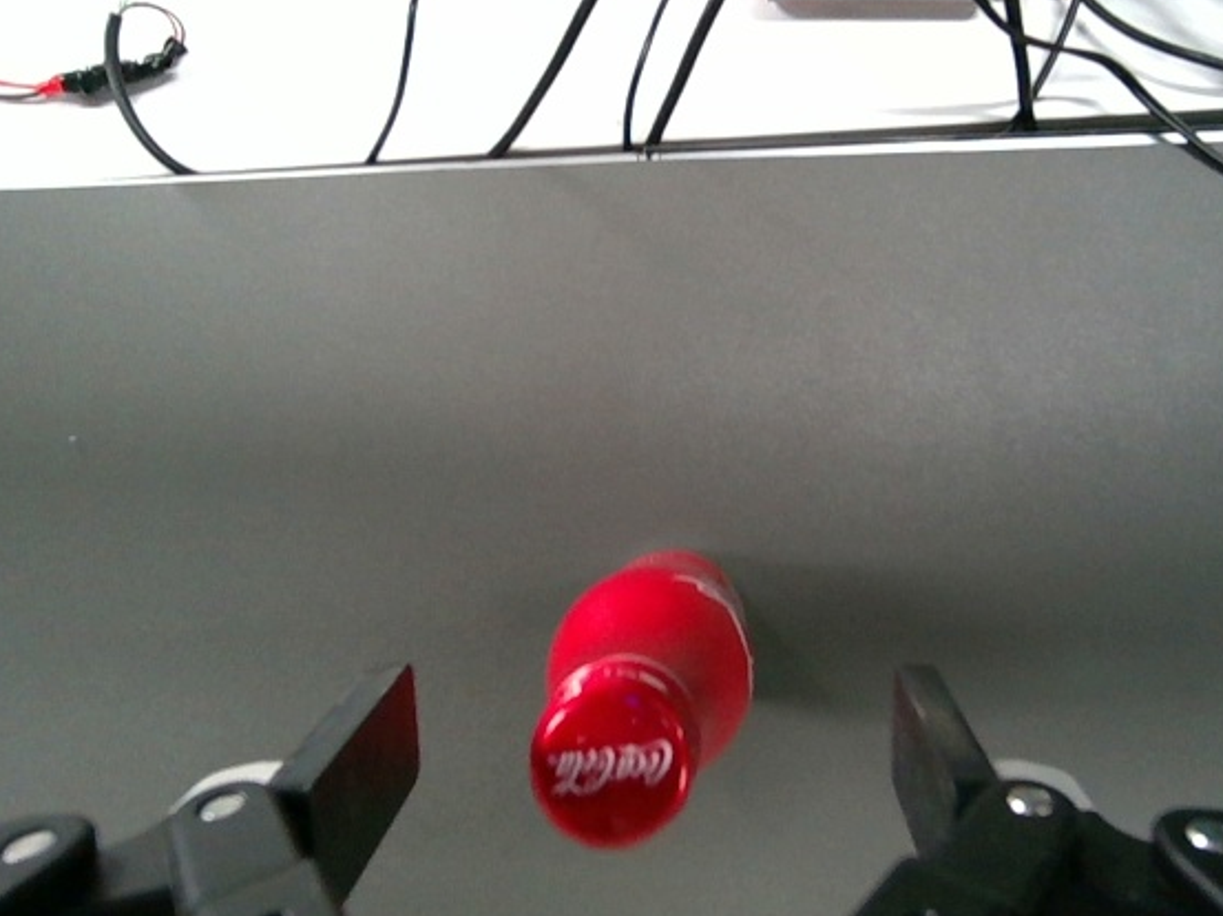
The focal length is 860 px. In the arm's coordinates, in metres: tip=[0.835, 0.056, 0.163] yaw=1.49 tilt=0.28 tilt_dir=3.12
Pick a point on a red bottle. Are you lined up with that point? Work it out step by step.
Red bottle: at (651, 656)
Where the gripper would land: (658, 655)
Error right in the image ≈ -0.002 m
Error up in the image ≈ 0.000 m
Image right, in the arm's axes = (cos(yaw), sin(yaw)) = (cos(1.49), sin(1.49)) = (0.081, 0.997)
Image up, in the arm's axes = (-sin(yaw), cos(yaw)) = (-0.997, 0.081)
Move = error right · image right + error up · image up = -0.002 · (0.081, 0.997) + 0.000 · (-0.997, 0.081) = (0.000, -0.002) m
Goal = tip + move = (0.835, 0.056) + (0.000, -0.002) = (0.835, 0.054) m
Distance to move = √(0.000² + (-0.002)²) = 0.002 m
Lined up (within 0.02 m)? 0.002 < 0.02, so yes
